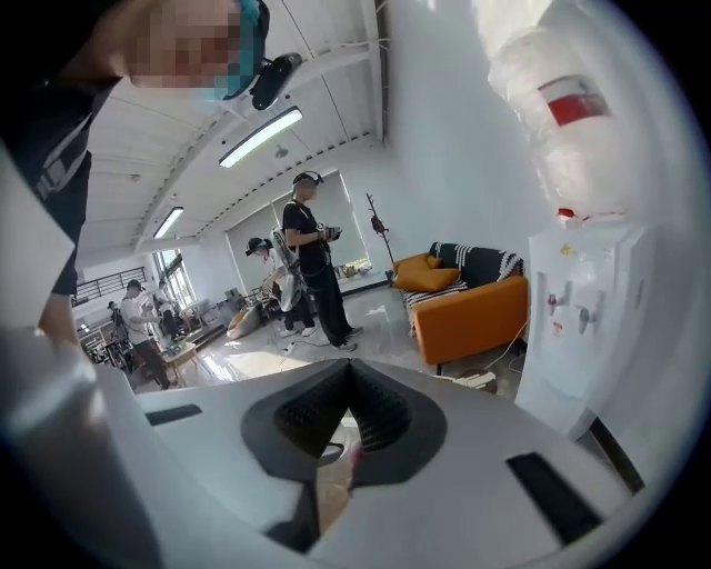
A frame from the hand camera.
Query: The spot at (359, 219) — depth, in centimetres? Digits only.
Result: 307.8
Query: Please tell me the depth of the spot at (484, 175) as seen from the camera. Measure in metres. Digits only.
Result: 0.765
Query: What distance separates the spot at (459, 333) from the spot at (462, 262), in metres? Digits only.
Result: 0.780
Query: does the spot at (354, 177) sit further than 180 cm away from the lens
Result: yes
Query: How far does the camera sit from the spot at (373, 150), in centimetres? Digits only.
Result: 269.8
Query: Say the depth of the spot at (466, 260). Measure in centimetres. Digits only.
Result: 127.9
